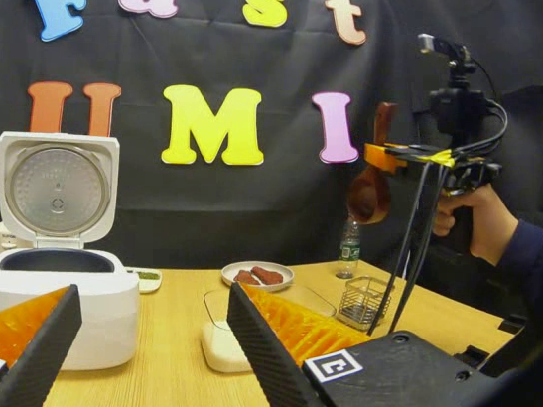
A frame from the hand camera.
Q: please estimate depth for the spot at pixel column 179, row 120
Use a full sentence.
A: The estimated depth of the spot at pixel column 179, row 120 from the camera is 23.9 cm.
Q: please estimate depth for the spot at pixel column 247, row 174
Use a full sentence.
A: The estimated depth of the spot at pixel column 247, row 174 from the camera is 26.4 cm.
Q: please estimate depth for the spot at pixel column 276, row 126
Use a full sentence.
A: The estimated depth of the spot at pixel column 276, row 126 from the camera is 26.8 cm.
Q: please estimate depth for the spot at pixel column 259, row 135
Use a full sentence.
A: The estimated depth of the spot at pixel column 259, row 135 from the camera is 26.4 cm.
Q: please estimate depth for the spot at pixel column 186, row 221
Use a full sentence.
A: The estimated depth of the spot at pixel column 186, row 221 from the camera is 25.1 cm.
Q: please estimate depth for the spot at pixel column 181, row 40
Use a full sentence.
A: The estimated depth of the spot at pixel column 181, row 40 from the camera is 22.8 cm.
Q: What depth would a depth sensor at the camera report for the spot at pixel column 149, row 108? Use a full sentence.
A: Looking through the camera, the spot at pixel column 149, row 108 is about 23.0 cm away.
Q: How long would a straight line from the spot at pixel column 149, row 108 to the spot at pixel column 259, row 135 be? Use a full sentence.
A: From the spot at pixel column 149, row 108 to the spot at pixel column 259, row 135 it is 9.6 cm.
